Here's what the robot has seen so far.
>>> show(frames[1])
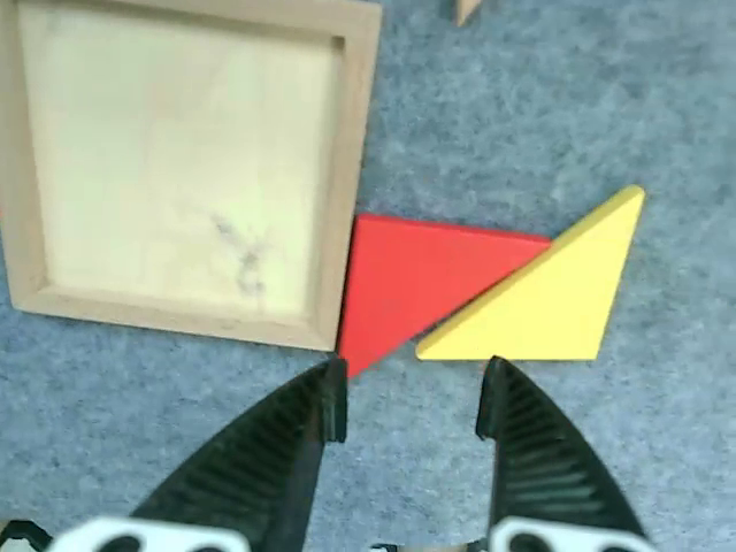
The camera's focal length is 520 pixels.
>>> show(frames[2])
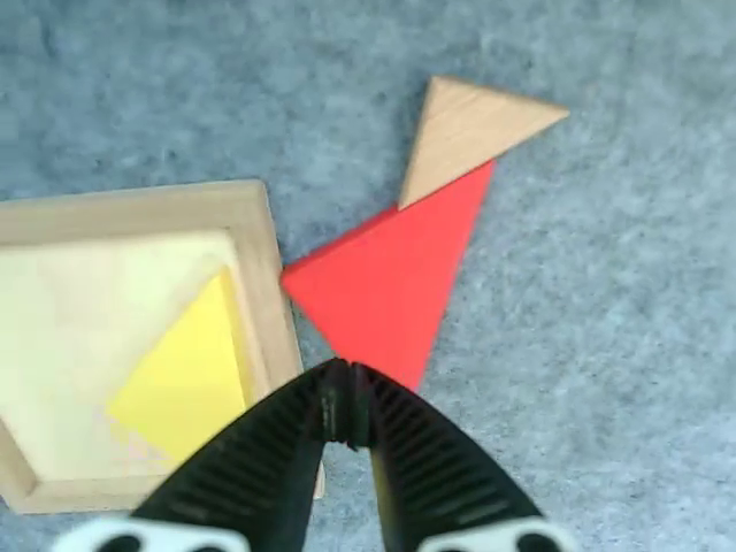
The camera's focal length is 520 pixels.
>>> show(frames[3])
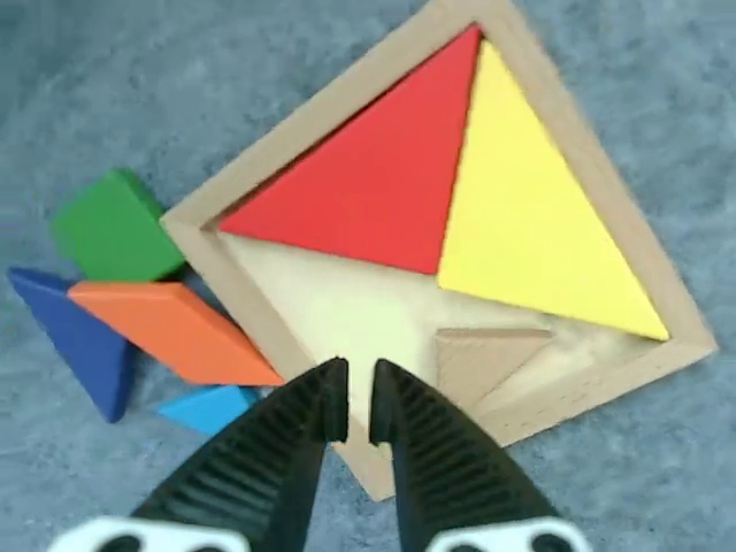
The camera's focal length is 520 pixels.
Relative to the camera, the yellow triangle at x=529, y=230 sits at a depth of 14.2 centimetres.
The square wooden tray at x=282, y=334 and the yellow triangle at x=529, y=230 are 8.4 centimetres apart.
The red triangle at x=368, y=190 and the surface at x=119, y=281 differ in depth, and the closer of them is the red triangle at x=368, y=190.
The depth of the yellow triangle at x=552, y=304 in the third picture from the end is 18.7 centimetres.
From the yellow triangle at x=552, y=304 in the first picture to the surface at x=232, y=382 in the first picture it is 13.0 centimetres.
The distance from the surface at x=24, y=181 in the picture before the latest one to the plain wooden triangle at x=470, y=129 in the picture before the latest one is 12.5 centimetres.
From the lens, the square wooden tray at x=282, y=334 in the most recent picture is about 16.9 centimetres away.
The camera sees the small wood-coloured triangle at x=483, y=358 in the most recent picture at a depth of 15.7 centimetres.
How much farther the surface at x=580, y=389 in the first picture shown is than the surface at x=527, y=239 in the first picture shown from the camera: 3.1 centimetres.
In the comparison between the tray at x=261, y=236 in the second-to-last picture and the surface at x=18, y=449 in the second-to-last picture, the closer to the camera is the tray at x=261, y=236 in the second-to-last picture.
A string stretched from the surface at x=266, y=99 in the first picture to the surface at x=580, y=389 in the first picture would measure 16.1 centimetres.
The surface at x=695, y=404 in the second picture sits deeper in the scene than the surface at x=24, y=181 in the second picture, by 3.3 centimetres.
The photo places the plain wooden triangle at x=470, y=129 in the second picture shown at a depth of 13.0 centimetres.
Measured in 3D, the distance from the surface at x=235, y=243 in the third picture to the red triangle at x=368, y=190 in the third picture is 4.9 centimetres.
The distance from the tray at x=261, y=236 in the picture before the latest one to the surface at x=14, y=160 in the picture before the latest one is 7.2 centimetres.
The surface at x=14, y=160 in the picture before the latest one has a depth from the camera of 14.5 centimetres.
